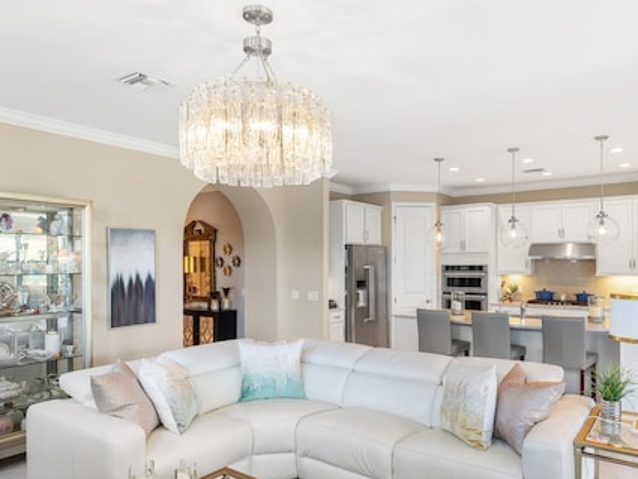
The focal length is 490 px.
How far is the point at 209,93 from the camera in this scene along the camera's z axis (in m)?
2.48

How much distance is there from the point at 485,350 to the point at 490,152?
224 cm

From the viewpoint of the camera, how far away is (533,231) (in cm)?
723

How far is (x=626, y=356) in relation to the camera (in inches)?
167

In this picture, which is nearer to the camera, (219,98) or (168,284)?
(219,98)

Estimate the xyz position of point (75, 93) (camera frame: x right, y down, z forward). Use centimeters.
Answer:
(-173, -104, 379)

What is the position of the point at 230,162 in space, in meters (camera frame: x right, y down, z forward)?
(-0.43, -0.38, 2.54)

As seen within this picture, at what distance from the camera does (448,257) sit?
7.80m

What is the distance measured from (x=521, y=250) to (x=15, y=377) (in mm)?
6442

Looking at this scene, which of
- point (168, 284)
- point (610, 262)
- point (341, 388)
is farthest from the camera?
point (610, 262)

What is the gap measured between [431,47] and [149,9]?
1506 millimetres

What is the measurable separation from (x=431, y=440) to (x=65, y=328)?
126 inches

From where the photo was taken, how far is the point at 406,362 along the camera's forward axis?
3.52 m

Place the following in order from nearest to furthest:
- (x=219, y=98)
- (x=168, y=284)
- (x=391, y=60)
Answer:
(x=219, y=98) < (x=391, y=60) < (x=168, y=284)

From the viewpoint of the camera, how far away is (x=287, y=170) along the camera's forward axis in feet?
8.64

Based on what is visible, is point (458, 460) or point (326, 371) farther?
point (326, 371)

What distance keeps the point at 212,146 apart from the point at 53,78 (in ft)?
5.67

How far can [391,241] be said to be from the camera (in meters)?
7.51

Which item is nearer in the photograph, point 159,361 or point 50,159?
point 159,361

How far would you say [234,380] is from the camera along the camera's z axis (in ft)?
12.4

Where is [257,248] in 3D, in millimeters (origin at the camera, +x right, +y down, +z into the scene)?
(-808, 132, 6717)

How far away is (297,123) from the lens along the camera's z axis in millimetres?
2496

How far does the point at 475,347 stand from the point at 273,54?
10.9 ft
